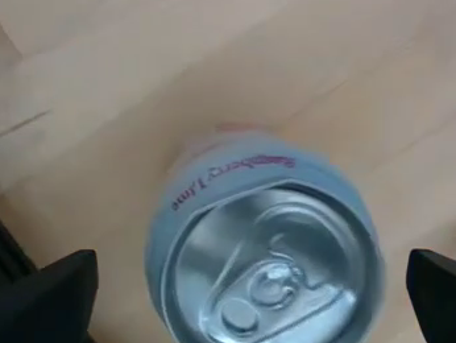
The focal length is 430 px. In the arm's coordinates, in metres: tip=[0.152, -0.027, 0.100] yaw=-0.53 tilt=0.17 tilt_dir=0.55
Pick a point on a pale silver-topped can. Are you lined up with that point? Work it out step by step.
Pale silver-topped can: pixel (262, 282)
Where the gripper would land: (243, 261)
Error right in the image: about 0.006 m
Error up in the image: about -0.006 m
Image right, in the arm's axes = (cos(yaw), sin(yaw)) = (cos(-0.53), sin(-0.53)) = (0.863, -0.506)
Image up, in the arm's axes = (-sin(yaw), cos(yaw)) = (0.506, 0.863)
Move = error right * image right + error up * image up = 0.006 * (0.863, -0.506) + (-0.006) * (0.506, 0.863) = (0.002, -0.008) m
Target = tip + move = (0.152, -0.027) + (0.002, -0.008) = (0.154, -0.035) m
Distance to move = sqrt(0.002^2 + (-0.008)^2) = 0.008 m
Lined up (within 0.02 m)? 0.008 < 0.02, so yes
